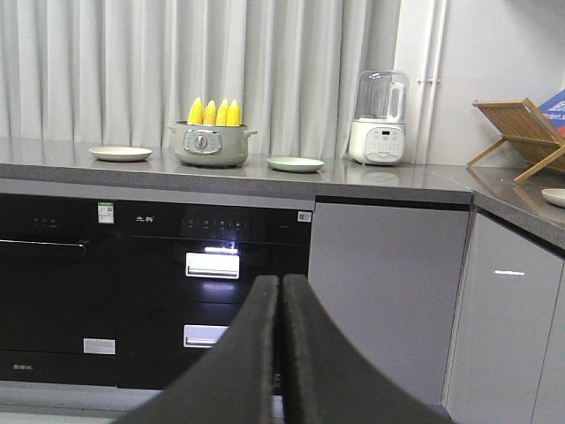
> What's the camera depth reading for the white blender at (380, 119)?
approximately 1.70 m
> What does the white blender at (380, 119) measure lengthwise?
approximately 0.36 m
> Not the pixel distance, the real one: how far is the wooden rack at (521, 129) from the white blender at (380, 119)?
approximately 0.50 m
